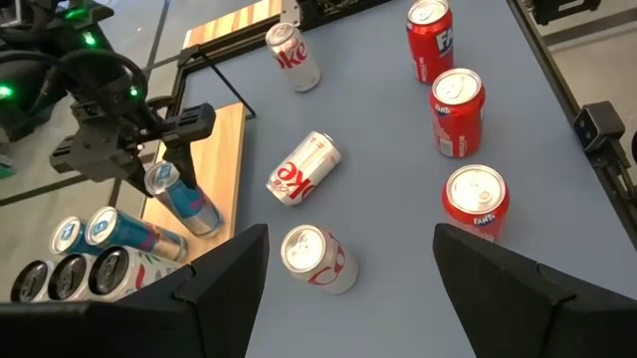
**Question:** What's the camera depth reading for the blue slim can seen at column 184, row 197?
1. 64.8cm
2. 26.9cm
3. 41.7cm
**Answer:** 3.

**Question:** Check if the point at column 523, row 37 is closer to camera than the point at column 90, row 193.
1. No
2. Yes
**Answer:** 2.

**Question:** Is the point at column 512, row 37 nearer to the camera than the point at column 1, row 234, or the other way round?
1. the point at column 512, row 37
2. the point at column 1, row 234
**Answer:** 1.

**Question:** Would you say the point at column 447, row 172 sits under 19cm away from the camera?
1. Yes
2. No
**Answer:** 2.

